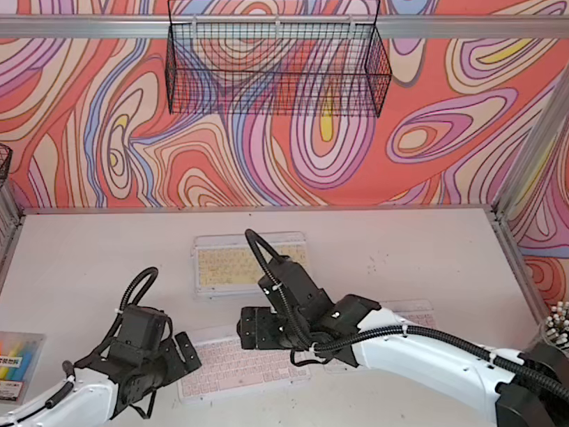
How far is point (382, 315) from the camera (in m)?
0.615
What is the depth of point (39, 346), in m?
0.993
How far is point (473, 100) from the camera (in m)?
1.042
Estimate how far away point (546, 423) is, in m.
0.461
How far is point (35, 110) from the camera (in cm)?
105.5
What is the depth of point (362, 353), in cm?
60.1
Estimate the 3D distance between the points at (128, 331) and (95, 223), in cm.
61.7
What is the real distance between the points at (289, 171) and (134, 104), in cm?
37.8
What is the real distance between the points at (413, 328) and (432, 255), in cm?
63.5
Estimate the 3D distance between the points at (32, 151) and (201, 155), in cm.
37.5
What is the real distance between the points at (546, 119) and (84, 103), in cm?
95.5
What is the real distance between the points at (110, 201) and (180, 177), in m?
0.192
